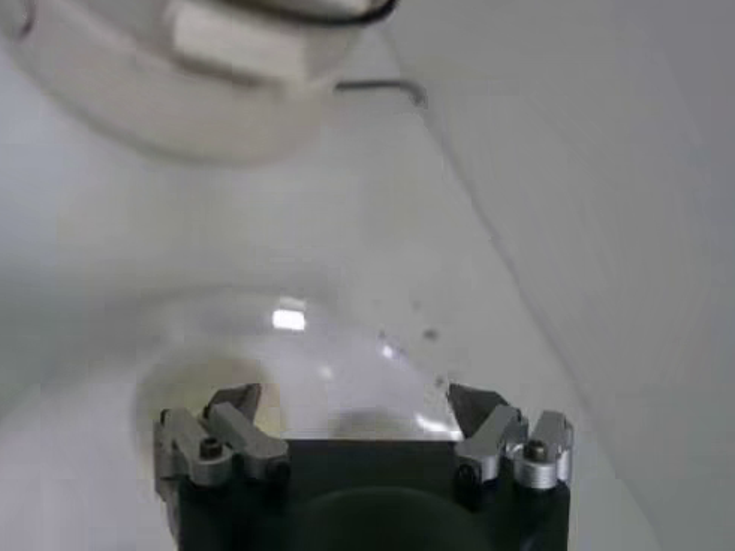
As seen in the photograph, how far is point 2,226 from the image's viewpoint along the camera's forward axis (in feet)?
0.886

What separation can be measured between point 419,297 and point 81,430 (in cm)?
25.6

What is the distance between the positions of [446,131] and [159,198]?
0.999 feet

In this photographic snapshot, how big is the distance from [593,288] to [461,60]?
256 mm

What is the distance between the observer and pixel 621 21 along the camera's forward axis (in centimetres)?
42.6

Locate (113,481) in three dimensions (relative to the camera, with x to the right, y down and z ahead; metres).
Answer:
(-0.133, 0.107, 0.244)

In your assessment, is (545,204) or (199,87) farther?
(545,204)

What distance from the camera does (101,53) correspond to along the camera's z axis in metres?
0.341

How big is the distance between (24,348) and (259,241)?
0.159 metres

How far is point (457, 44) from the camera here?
0.495 m

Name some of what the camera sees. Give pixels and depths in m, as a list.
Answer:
- plate [29,481]: 0.224 m

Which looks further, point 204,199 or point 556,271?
point 556,271

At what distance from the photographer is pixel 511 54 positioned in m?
0.476

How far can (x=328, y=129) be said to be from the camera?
43.0cm

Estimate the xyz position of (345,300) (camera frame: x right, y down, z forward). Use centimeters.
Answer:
(-1.7, 1.8, 36.2)

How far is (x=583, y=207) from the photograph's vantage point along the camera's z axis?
46.4 cm

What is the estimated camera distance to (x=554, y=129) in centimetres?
46.9

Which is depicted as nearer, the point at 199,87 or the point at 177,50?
the point at 177,50
